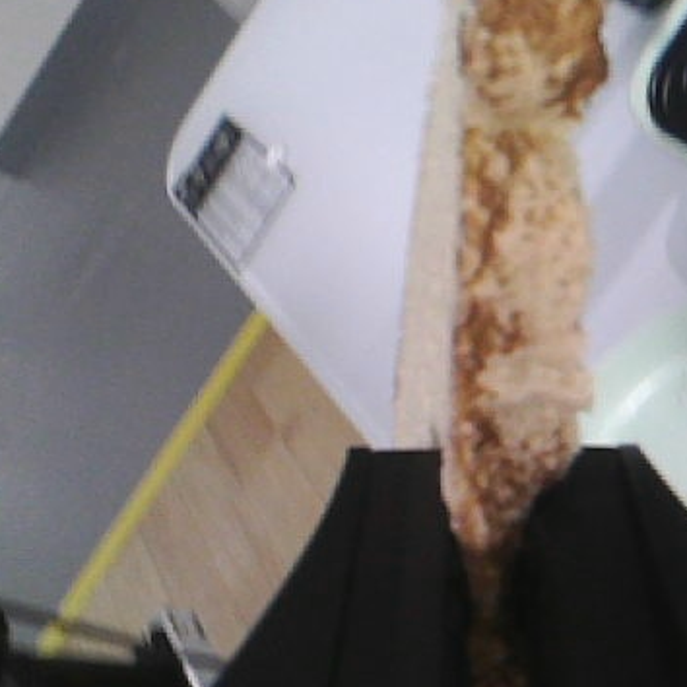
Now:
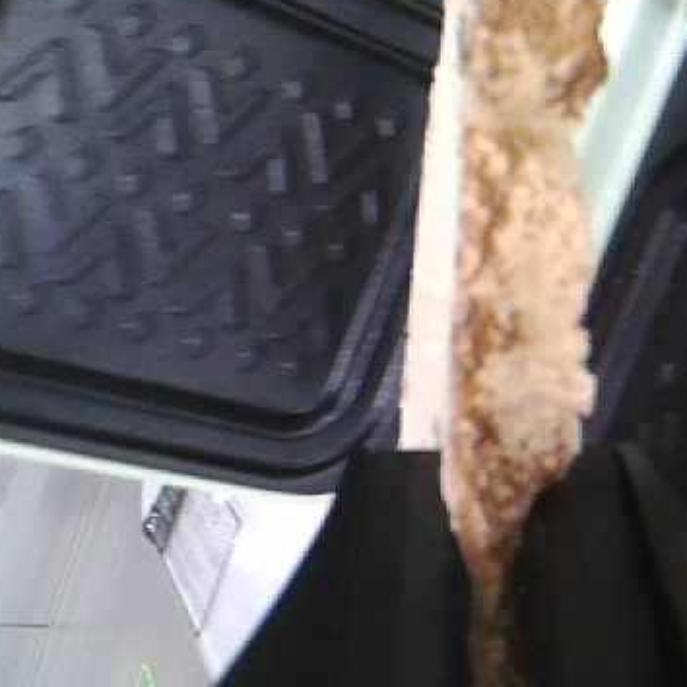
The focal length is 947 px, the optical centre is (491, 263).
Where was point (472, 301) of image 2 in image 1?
moved
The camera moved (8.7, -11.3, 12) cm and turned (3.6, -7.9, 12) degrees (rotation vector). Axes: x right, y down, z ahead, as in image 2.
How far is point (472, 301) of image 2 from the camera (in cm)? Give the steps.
Same point in image 1: it moved, so can't triangulate
Depth by eye ≈ 8.8 cm
